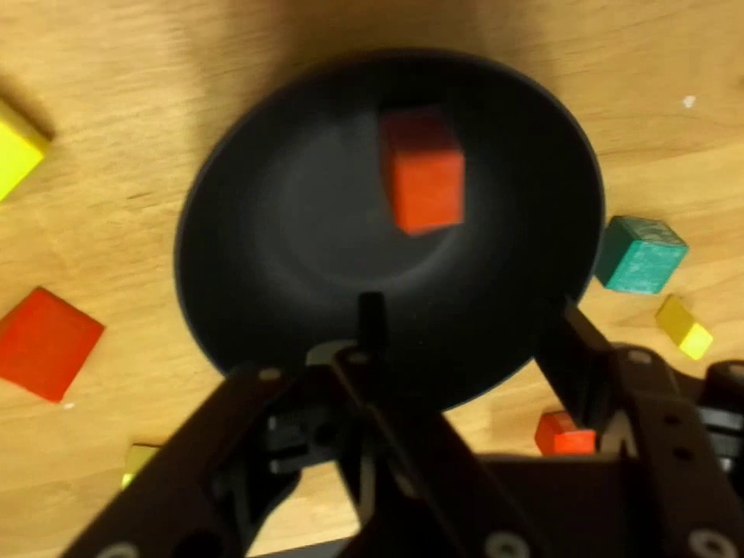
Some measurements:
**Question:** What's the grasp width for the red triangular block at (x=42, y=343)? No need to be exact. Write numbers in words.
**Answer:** Four centimetres

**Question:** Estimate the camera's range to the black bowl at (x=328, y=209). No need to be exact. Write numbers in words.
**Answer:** Twenty-eight centimetres

